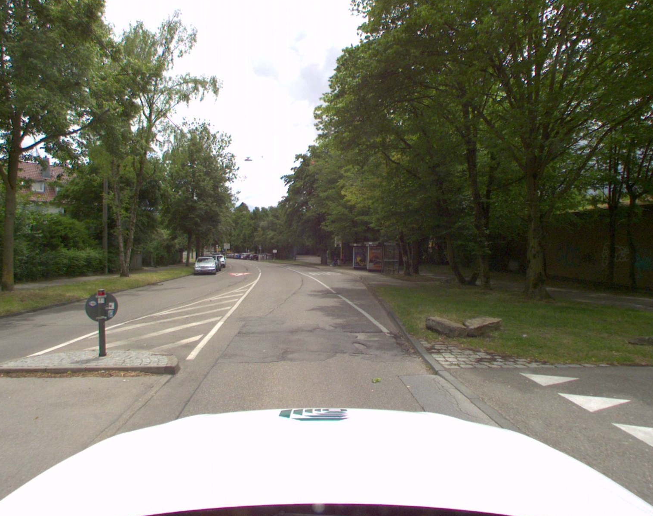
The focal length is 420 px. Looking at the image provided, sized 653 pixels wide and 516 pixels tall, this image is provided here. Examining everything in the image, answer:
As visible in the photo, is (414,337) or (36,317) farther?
(36,317)

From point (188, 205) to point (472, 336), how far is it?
33.5 meters

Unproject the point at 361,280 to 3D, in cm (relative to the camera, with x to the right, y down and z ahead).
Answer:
(190, 121, 2326)

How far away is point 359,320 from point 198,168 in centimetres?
3252

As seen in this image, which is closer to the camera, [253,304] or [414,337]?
[414,337]

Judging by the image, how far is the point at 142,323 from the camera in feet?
30.0

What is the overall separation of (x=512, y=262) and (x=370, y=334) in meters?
27.4

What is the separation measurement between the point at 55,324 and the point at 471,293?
1359 centimetres

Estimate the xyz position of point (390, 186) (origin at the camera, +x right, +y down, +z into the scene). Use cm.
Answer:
(327, -364, 2167)

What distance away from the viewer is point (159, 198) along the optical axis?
3196 centimetres

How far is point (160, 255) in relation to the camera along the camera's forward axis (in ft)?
149

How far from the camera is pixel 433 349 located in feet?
21.6

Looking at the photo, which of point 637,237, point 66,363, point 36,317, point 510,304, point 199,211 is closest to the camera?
point 66,363

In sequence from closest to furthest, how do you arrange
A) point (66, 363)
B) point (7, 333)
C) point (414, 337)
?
1. point (66, 363)
2. point (414, 337)
3. point (7, 333)

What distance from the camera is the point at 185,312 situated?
438 inches

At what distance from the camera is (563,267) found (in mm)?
25893

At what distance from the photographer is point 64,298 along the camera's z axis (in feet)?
43.9

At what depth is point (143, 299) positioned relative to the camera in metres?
14.5

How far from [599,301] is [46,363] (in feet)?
49.6

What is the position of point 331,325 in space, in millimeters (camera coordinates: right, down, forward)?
(84, 1416, 8991)

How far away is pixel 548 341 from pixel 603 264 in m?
19.0

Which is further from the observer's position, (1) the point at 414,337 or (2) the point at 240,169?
(2) the point at 240,169

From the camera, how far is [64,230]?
887 inches
